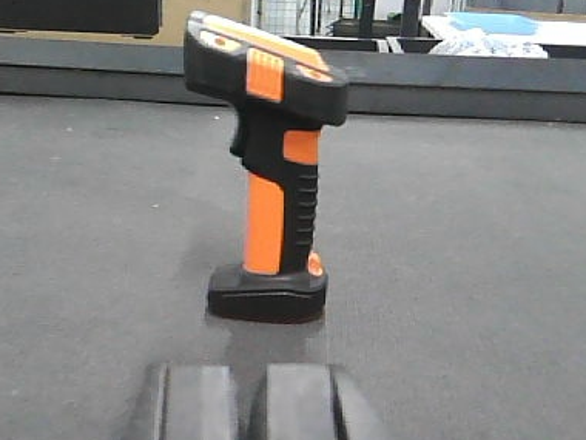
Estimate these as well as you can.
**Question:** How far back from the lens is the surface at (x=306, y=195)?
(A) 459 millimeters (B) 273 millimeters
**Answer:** (A)

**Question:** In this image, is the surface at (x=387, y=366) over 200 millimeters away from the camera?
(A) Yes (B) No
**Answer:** (A)

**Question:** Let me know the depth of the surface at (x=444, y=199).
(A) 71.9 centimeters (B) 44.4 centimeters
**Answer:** (A)

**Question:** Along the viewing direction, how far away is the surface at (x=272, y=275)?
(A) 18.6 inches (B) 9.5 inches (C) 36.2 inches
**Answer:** (A)

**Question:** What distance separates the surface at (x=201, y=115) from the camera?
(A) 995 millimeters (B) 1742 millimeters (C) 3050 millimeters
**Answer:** (A)

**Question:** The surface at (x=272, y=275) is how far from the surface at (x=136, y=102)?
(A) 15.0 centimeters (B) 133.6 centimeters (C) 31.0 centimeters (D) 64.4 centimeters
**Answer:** (D)

